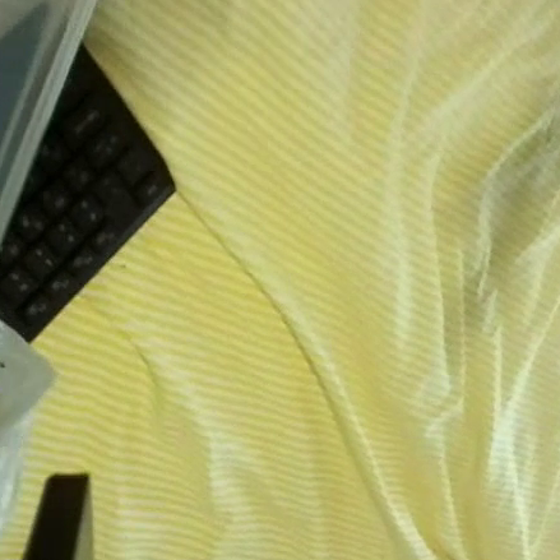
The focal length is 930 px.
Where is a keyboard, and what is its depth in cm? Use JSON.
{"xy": [100, 185], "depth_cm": 50.8}
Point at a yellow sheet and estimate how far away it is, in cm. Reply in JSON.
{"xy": [452, 285], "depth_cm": 74.4}
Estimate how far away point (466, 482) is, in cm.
87.1
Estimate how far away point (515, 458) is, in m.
0.900
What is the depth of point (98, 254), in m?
0.522
